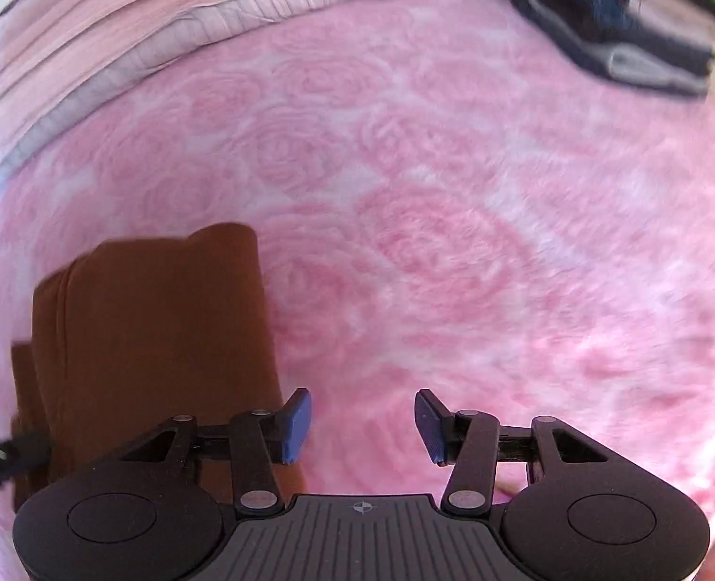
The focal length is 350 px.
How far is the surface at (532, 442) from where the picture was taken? 7.6 cm.
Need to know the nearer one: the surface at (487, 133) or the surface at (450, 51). The surface at (487, 133).
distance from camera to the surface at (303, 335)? 21.6 cm.
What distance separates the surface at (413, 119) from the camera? 30.2 cm.
